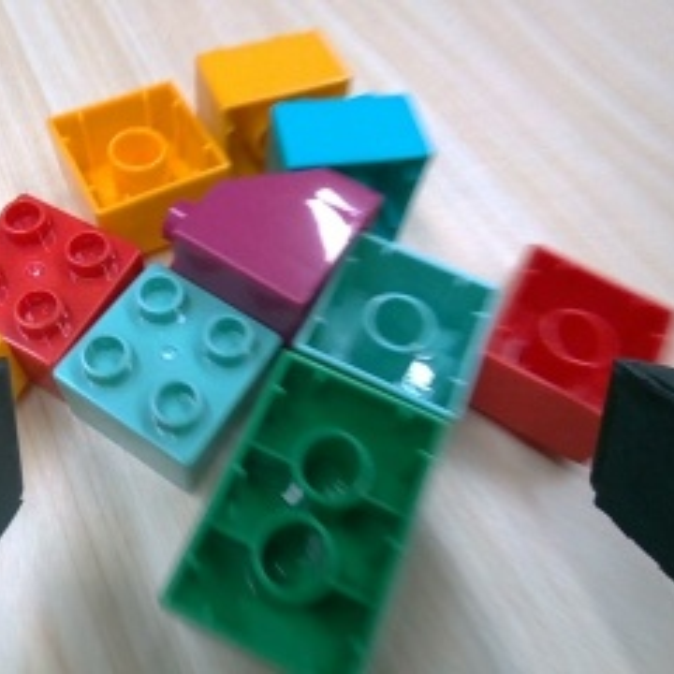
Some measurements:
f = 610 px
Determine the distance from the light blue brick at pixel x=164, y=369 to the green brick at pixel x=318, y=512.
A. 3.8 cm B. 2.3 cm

A.

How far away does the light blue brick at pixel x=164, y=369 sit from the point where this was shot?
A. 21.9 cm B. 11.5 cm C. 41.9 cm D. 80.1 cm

B.

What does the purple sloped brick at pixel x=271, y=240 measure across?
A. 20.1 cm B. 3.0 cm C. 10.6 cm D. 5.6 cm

B.

